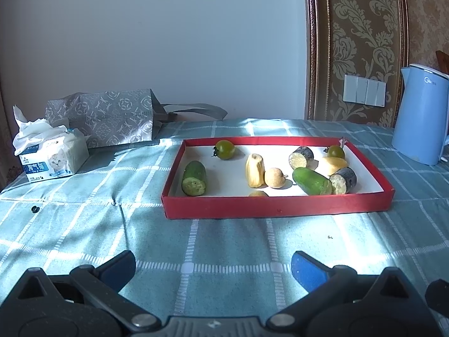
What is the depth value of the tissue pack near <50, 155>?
37.4 cm

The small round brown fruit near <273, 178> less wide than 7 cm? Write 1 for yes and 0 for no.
1

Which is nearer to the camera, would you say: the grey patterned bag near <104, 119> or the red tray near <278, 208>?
The red tray

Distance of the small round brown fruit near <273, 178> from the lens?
31.9 cm

